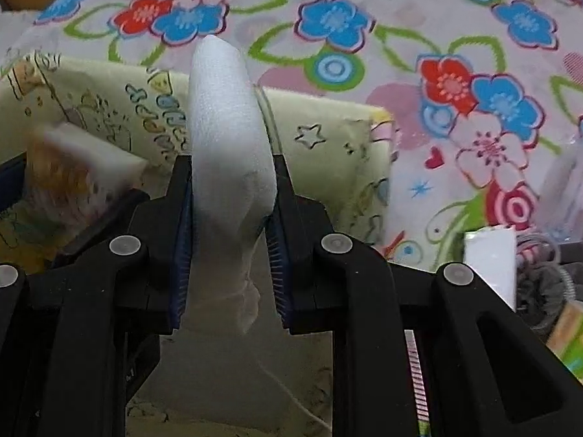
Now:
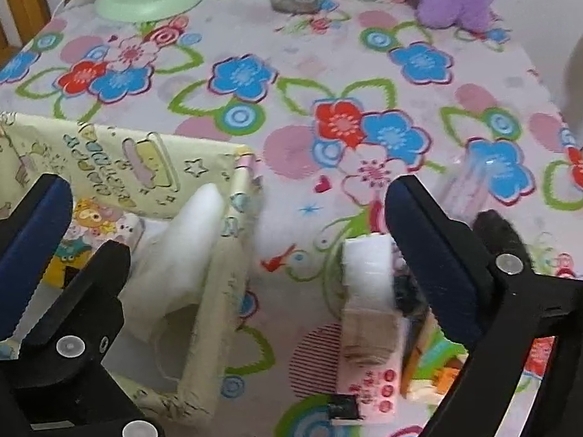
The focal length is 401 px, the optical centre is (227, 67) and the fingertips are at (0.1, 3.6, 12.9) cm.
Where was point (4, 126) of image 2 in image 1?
[44, 72]
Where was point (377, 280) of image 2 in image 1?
[505, 284]
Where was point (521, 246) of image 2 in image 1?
out of view
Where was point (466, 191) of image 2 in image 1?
out of view
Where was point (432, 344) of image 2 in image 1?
[563, 363]
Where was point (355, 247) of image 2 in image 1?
[478, 243]
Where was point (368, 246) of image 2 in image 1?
[493, 243]
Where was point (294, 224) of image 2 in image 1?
[403, 207]
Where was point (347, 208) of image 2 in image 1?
[462, 190]
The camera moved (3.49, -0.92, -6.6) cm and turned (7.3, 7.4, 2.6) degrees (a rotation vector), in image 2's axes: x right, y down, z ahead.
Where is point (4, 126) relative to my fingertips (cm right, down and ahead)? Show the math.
Same point in image 1: (44, 72)
Lens distortion: too large to triangulate
Estimated depth ≈ 26.2 cm
Right of the camera ≈ -16.6 cm
Down from the camera ≈ 4.4 cm
From the fingertips = (right, down, depth) − fingertips = (-16.6, 4.4, 26.2) − (0.1, 3.6, 12.9) = (-16.7, 0.8, 13.3) cm
Between the fingers? no
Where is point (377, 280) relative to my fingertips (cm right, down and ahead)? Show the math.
Same point in image 1: (505, 284)
Lens distortion: too large to triangulate
Estimated depth ≈ 22.0 cm
Right of the camera ≈ 9.8 cm
Down from the camera ≈ 13.8 cm
From the fingertips = (right, down, depth) − fingertips = (9.8, 13.8, 22.0) − (0.1, 3.6, 12.9) = (9.7, 10.2, 9.1) cm
Between the fingers? no
